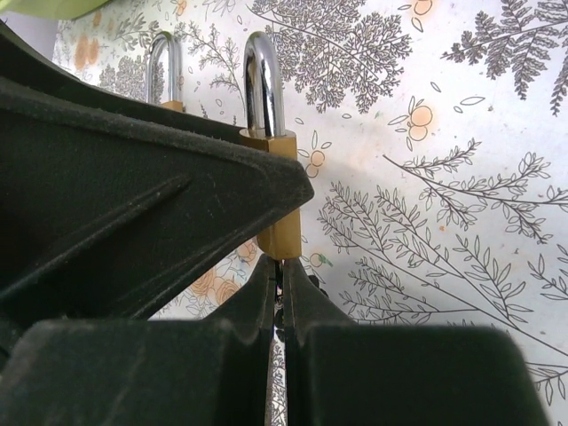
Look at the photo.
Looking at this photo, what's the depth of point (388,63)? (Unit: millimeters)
175 mm
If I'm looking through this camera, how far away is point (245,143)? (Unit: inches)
4.6 in
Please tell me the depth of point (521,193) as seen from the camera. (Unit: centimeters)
13.7 cm
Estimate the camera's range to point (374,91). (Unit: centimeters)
17.9 cm
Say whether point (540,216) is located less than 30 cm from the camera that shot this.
yep
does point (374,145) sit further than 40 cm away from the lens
nope
